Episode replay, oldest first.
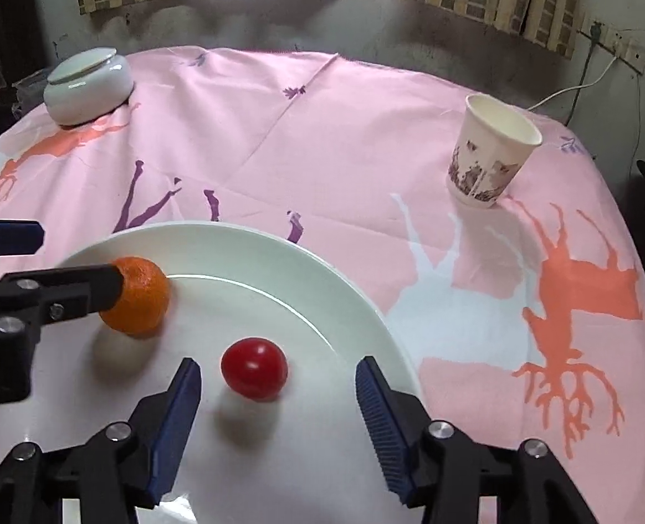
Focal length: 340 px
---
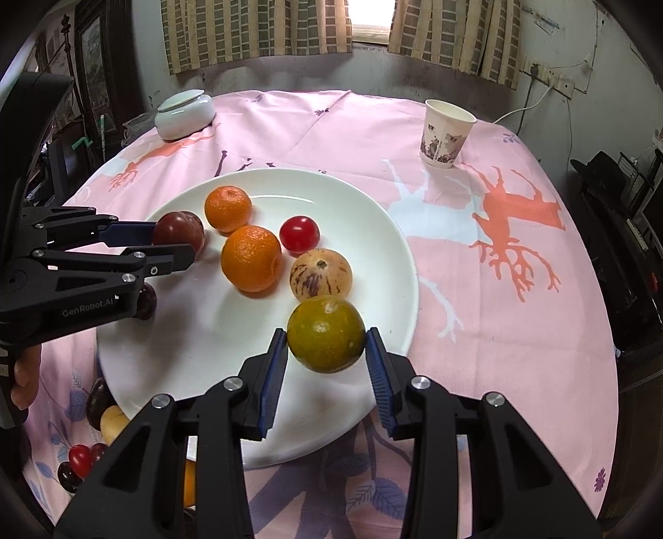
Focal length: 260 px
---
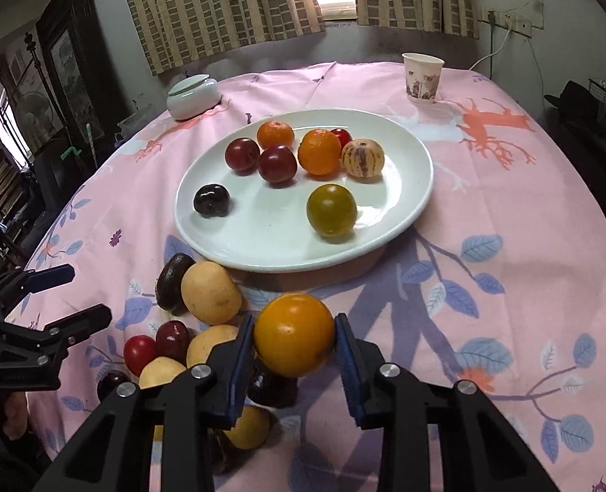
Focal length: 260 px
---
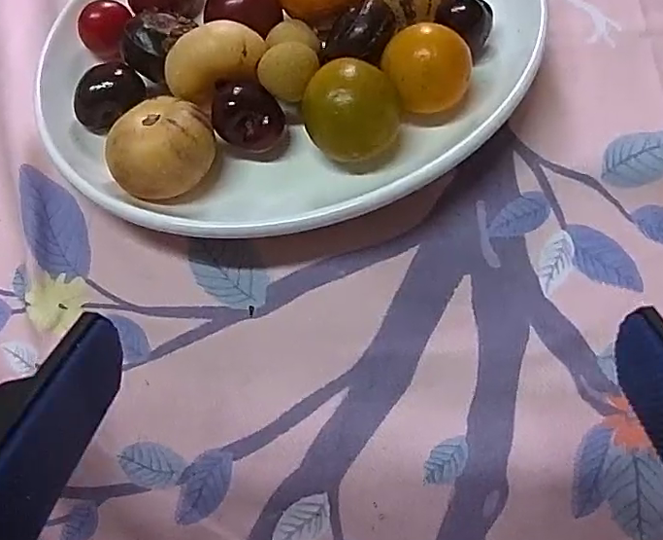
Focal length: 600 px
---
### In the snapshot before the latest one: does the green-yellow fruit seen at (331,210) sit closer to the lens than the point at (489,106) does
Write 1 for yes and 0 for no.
1

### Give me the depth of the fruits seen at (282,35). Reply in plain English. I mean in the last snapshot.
About 10.0 in.

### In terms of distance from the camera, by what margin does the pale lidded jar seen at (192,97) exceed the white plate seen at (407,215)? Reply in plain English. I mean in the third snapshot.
Approximately 12.5 in.

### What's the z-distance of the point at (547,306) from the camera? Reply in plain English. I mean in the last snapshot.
Its depth is about 8.0 in.

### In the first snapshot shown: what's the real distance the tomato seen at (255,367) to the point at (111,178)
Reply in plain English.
The distance is about 9.7 in.

